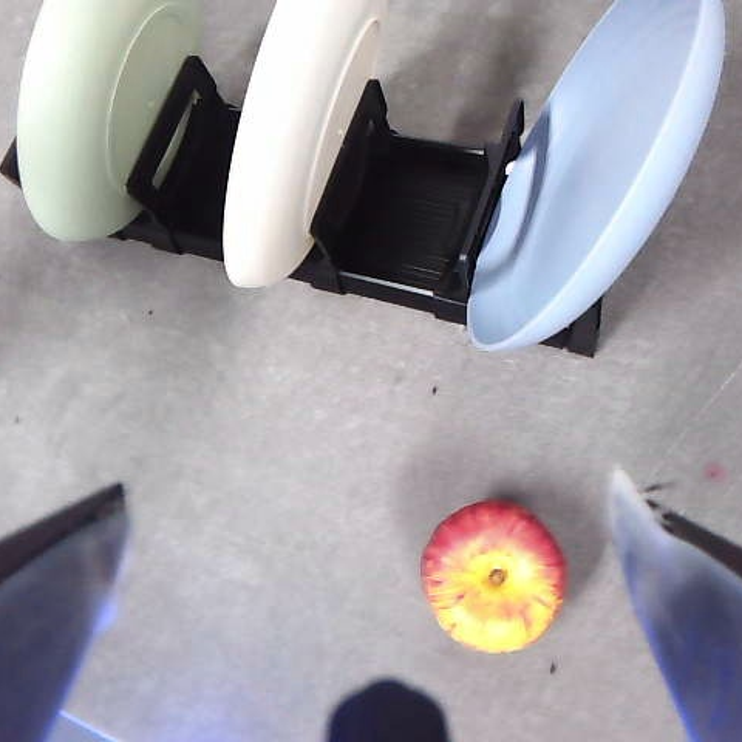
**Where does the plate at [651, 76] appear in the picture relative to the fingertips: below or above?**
above

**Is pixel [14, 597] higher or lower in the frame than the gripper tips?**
lower

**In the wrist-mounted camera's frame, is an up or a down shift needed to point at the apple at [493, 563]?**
down

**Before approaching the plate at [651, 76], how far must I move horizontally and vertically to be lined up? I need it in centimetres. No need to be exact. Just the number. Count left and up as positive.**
-12, 8

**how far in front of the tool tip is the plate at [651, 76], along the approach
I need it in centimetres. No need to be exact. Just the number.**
21

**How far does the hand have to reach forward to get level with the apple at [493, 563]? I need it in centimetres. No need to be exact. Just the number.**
16

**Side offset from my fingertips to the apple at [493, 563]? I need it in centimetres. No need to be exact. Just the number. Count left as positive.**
-6

